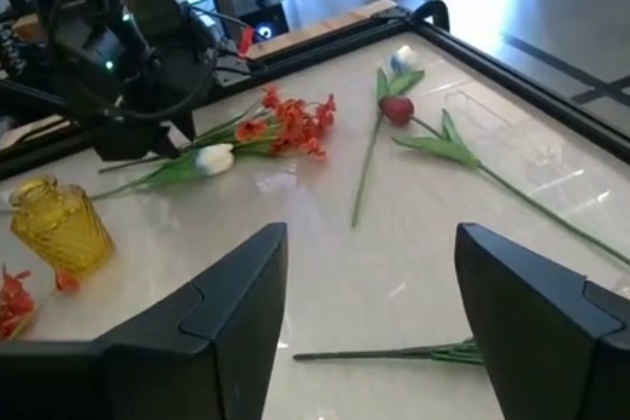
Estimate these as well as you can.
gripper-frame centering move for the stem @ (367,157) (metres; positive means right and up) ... [0.017, -0.100]
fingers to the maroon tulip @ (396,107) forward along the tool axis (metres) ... 0.397
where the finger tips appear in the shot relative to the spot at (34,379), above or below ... above
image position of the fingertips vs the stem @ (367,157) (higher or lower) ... lower
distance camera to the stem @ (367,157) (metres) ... 0.474
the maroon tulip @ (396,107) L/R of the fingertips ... right
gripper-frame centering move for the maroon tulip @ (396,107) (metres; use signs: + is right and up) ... [0.049, -0.059]
